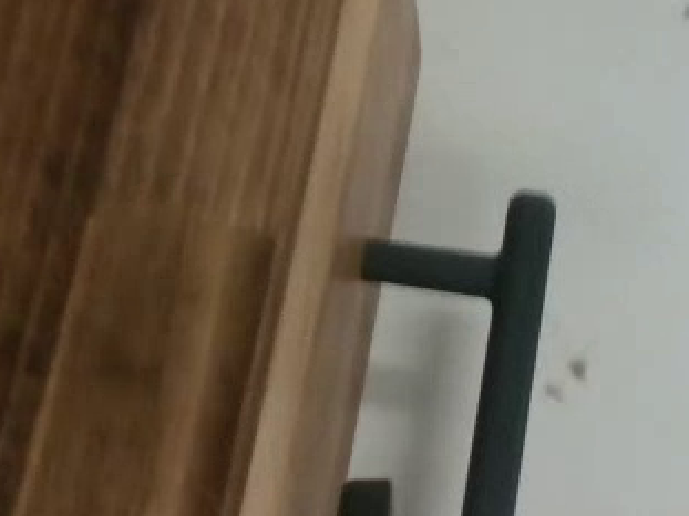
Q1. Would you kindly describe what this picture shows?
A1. A close-up of a brown wooden piece with a black bar handle fixed to its edge, against a pale, lightly marked background.

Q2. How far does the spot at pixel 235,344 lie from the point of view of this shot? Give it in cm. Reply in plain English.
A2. Along the camera's viewing axis, the spot at pixel 235,344 is 33.7cm out.

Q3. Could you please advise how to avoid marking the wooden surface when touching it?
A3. Use gentle contact, without scraping

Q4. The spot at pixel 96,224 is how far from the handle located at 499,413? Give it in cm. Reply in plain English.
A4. The distance separating the handle located at 499,413 and the spot at pixel 96,224 is roughly 12.3cm.

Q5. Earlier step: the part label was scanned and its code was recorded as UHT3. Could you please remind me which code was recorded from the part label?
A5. UHT3

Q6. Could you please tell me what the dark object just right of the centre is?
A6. A black bar handle

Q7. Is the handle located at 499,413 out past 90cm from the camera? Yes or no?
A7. No

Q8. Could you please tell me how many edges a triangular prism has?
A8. Nine edges

